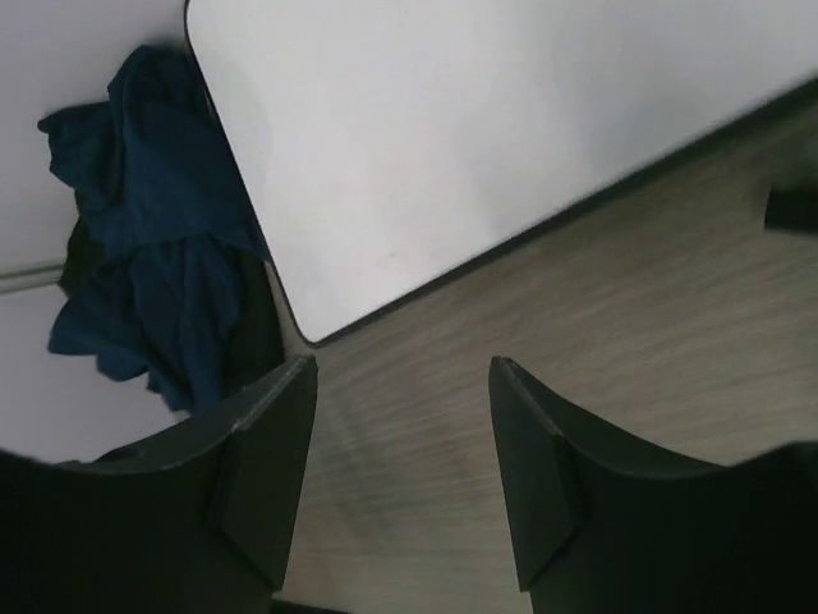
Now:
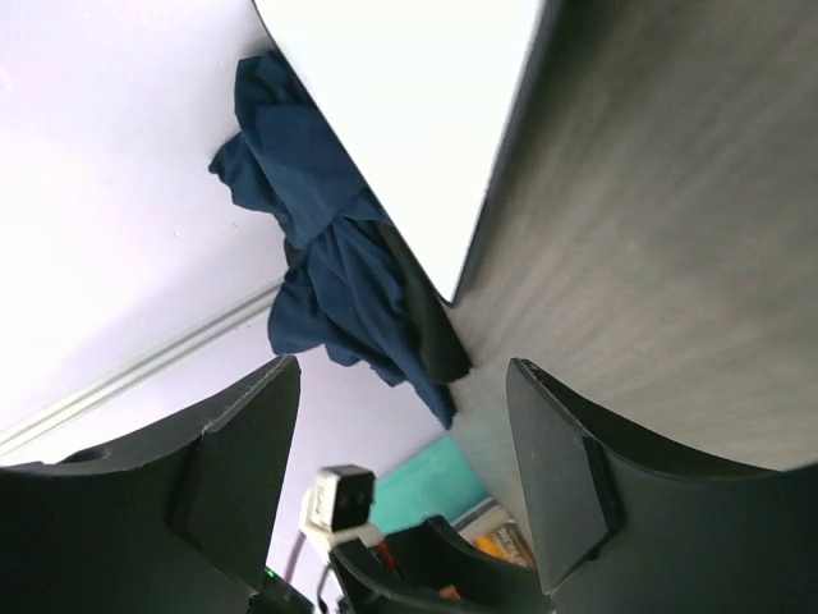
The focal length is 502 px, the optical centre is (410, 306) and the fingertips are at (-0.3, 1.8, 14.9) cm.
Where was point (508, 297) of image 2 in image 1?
[374, 351]
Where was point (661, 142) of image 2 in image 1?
[564, 286]
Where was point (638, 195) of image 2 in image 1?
[535, 308]
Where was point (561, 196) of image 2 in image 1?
[474, 293]
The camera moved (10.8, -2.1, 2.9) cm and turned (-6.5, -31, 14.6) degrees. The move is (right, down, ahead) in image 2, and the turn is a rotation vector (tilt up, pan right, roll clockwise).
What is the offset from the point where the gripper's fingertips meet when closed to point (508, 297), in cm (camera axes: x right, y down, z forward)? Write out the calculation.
In image 1: (374, 351)
Lens distortion: small
Without the rotation = (374, 351) rotated by (6.5, 31, -14.6) degrees = (668, 265)
Parallax in x = 668 − 508 = 160 px
Pixels from centre = 668 − 410 = 258 px
Depth = (focal length × move right − pixels from centre × move ahead) / parallax = (502 × 10.8 − 258 × 2.9) / 160 = (5421.6 − 748.2) / 160 = 4673.4 / 160 = 29.2 cm
Right of the camera = (x − centre x) × depth / focal length = (508 − 410) × 29.2 / 502 = 5.7 cm
Down from the camera = (y − centre y) × depth / focal length = (297 − 306) × 29.2 / 502 = -0.5 cm
From the fingertips = (right, down, depth) − fingertips = (5.7, -0.5, 29.2) − (-0.3, 1.8, 14.9) = (6.0, -2.3, 14.3) cm
Between the fingers? no
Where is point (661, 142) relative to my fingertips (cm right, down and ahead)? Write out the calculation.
In image 1: (564, 286)
Lens distortion: small
Without the rotation = (564, 286) rotated by (6.5, 31, -14.6) degrees = (946, 105)
Parallax in x = 946 − 661 = 285 px
Pixels from centre = 946 − 410 = 536 px
Depth = (focal length × move right − pixels from centre × move ahead) / parallax = (502 × 10.8 − 536 × 2.9) / 285 = (5421.6 − 1554.4) / 285 = 3867.2 / 285 = 13.6 cm
Right of the camera = (x − centre x) × depth / focal length = (661 − 410) × 13.6 / 502 = 6.8 cm
Down from the camera = (y − centre y) × depth / focal length = (142 − 306) × 13.6 / 502 = -4.4 cm
From the fingertips = (right, down, depth) − fingertips = (6.8, -4.4, 13.6) − (-0.3, 1.8, 14.9) = (7.1, -6.2, -1.3) cm
Between the fingers? no
